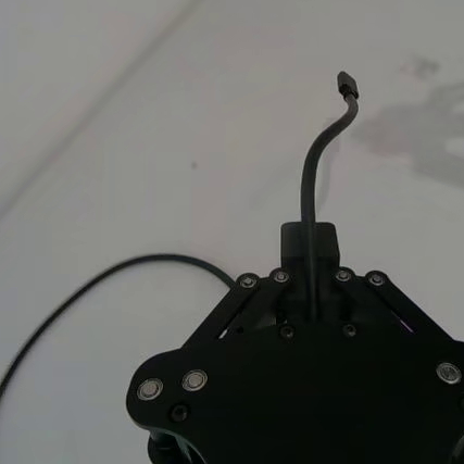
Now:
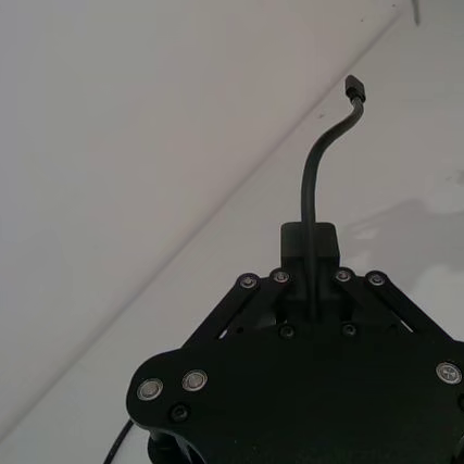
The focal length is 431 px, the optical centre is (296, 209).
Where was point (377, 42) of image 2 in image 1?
out of view
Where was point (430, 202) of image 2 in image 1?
[377, 99]
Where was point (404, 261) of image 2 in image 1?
[339, 176]
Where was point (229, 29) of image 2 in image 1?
out of view
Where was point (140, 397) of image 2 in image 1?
on the gripper
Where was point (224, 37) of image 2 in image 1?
out of view
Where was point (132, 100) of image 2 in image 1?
out of view
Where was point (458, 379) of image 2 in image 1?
on the gripper
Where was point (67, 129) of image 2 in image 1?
out of view
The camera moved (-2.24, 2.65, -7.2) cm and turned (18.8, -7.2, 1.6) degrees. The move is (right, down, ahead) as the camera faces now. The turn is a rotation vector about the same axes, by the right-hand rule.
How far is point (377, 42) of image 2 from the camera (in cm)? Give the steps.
Match in image 1: out of view, so can't triangulate
Depth: about 74.9 cm
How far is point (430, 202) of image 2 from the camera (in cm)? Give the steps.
Match in image 1: (377, 99)
Lens distortion: small
Corrected for the turn = (377, 99) rotated by (-18.8, 7.2, -1.6) degrees = (431, 239)
Disparity in y = 239 - 202 = 37 px
Pixels from centre = 239 - 209 = 30 px
Depth = (focal length * move down - pixels from centre * move ahead) / disparity = (431 * 2.65 - 30 * (-7.2)) / 37 = (1142.15 - (-216)) / 37 = 1358.15 / 37 = 36.7 cm
